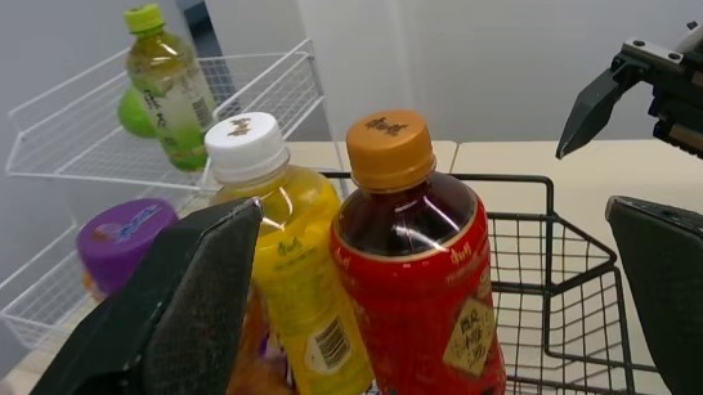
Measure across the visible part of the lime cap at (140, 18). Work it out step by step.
True size: about 3.1 cm
Edges: (126, 23), (162, 12)
Size in pixels = sqrt((162 - 126)^2 + (23 - 12)^2) = 38 px
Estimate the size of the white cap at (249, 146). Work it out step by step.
True size: about 2.8 cm
Edges: (211, 159), (280, 136)
Size in pixels = sqrt((280 - 211)^2 + (159 - 136)^2) = 73 px
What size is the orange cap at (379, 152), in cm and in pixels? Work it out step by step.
True size: about 2.9 cm
Edges: (350, 158), (430, 143)
Size in pixels = sqrt((430 - 350)^2 + (158 - 143)^2) = 81 px
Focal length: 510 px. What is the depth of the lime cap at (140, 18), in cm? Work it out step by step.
Depth = focal length * true size / size in pixels = 510 * 3.1 / 38 = 41.6 cm
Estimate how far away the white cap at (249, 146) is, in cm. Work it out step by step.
Depth = focal length * true size / size in pixels = 510 * 2.8 / 73 = 19.6 cm
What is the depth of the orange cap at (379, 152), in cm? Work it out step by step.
Depth = focal length * true size / size in pixels = 510 * 2.9 / 81 = 18.3 cm
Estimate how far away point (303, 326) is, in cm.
21.8
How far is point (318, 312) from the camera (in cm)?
21.9
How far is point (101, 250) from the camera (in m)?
0.15
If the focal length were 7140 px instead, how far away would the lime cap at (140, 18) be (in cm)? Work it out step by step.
Depth = focal length * true size / size in pixels = 7140 * 3.1 / 38 = 582.5 cm
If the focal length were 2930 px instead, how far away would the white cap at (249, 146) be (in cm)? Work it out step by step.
Depth = focal length * true size / size in pixels = 2930 * 2.8 / 73 = 112.4 cm
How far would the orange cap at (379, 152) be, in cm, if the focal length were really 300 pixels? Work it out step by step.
Depth = focal length * true size / size in pixels = 300 * 2.9 / 81 = 10.7 cm
